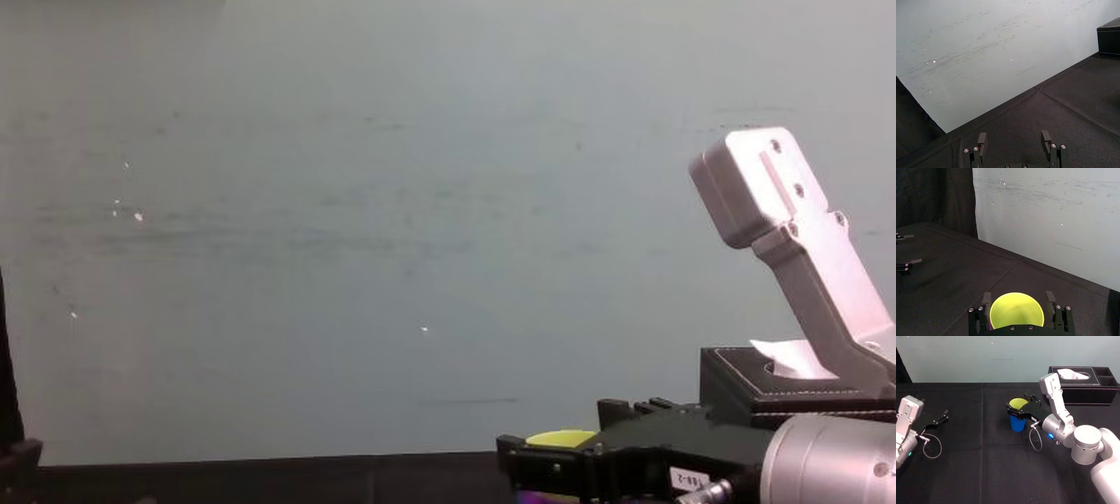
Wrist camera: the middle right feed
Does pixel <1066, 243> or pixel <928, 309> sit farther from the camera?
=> pixel <1066, 243>
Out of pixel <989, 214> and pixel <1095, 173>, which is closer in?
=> pixel <1095, 173>
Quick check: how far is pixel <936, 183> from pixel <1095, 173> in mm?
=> 678 mm
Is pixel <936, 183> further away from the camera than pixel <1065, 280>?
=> yep
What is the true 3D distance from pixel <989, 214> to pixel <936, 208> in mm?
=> 285 mm
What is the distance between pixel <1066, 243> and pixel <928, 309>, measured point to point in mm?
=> 570 mm
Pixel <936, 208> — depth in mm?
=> 721 mm
